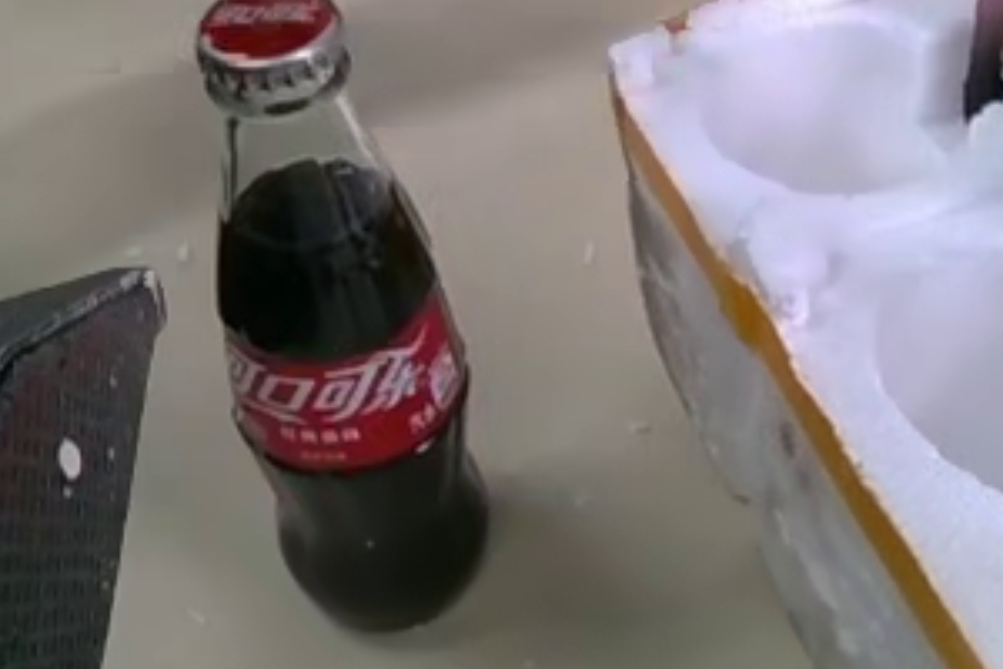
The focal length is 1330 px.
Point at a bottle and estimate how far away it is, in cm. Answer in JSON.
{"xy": [349, 369], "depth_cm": 28.1}
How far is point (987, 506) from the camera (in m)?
0.225
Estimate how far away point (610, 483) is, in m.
0.350
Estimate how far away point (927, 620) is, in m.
0.219
